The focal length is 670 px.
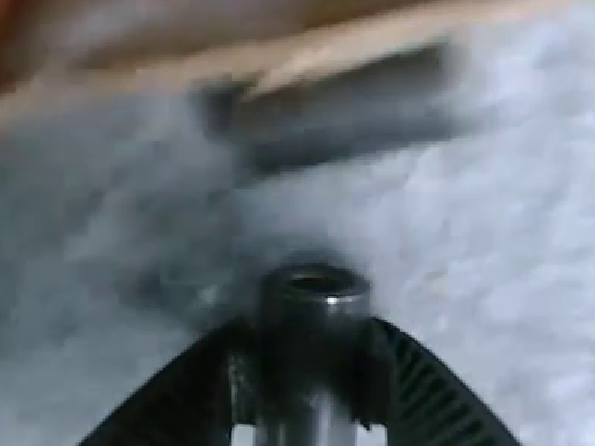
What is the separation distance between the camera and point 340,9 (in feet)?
0.349

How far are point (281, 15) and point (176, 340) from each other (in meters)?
0.063

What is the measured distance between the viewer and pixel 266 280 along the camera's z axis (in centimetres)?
12.2

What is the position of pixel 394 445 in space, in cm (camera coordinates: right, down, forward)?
(1.4, 3.1, 9.5)

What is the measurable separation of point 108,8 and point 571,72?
7.7 cm

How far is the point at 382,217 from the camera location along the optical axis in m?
0.118

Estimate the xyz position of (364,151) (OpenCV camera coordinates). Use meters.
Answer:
(0.012, -0.012, 0.115)

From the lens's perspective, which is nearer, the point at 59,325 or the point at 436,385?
the point at 436,385

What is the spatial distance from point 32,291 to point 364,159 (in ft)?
0.220

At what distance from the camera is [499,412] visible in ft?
0.410

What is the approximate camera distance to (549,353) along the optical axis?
0.121m

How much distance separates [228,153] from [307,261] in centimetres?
2.4

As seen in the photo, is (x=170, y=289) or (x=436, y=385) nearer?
(x=436, y=385)

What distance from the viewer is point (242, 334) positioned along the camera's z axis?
0.124m

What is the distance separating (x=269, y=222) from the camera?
0.122 m

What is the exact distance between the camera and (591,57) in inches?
4.20

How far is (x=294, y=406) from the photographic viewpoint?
113 millimetres

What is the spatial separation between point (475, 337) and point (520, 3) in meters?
0.058

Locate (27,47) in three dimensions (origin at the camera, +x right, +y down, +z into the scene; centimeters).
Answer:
(-4.5, -2.9, 11.6)
